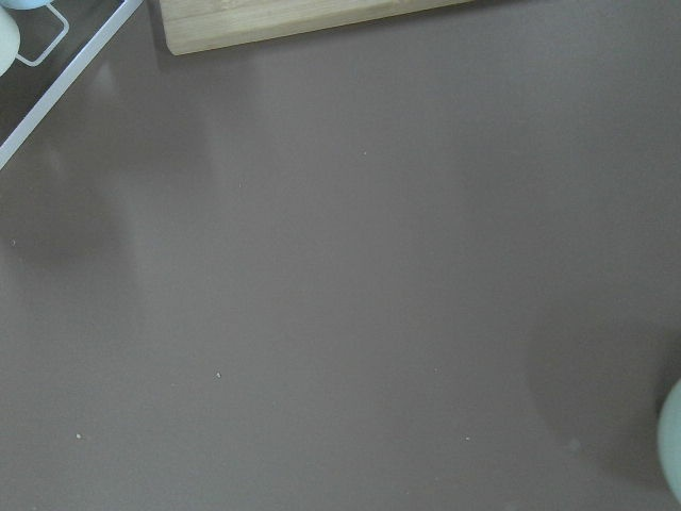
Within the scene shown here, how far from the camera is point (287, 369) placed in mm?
368

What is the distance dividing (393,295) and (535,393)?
12.7 cm

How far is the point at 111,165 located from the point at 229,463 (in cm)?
24.4

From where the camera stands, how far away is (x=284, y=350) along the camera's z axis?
1.213 ft

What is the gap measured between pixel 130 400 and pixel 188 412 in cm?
4.4

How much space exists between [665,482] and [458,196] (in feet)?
0.85

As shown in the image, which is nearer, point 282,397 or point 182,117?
point 282,397

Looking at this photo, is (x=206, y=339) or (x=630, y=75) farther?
(x=630, y=75)

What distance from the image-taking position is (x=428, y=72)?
15.62 inches

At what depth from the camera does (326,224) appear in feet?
1.25

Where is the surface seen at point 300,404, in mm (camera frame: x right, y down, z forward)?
(-30, 107, 365)

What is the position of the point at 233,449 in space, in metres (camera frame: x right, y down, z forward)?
(-0.078, 0.140, 0.361)

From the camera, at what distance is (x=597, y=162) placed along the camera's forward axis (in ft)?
1.27

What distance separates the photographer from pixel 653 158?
38.8 cm

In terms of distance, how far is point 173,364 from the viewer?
1.208 feet

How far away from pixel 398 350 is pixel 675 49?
333mm

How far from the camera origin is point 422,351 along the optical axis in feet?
1.21

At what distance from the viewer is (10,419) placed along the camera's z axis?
0.36 metres

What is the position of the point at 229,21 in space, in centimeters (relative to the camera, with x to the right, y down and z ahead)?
(-8.8, -18.7, 39.2)

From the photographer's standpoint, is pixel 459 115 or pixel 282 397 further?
pixel 459 115

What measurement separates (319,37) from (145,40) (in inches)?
5.56
